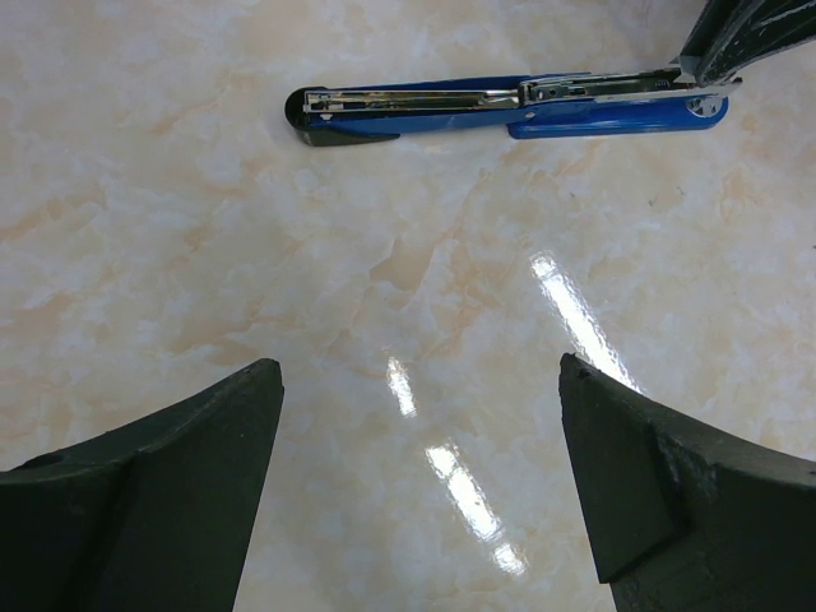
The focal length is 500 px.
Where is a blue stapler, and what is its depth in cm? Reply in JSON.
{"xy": [681, 96], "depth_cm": 31.3}
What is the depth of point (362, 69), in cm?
31.9
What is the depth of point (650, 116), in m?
0.323
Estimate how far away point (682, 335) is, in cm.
31.6
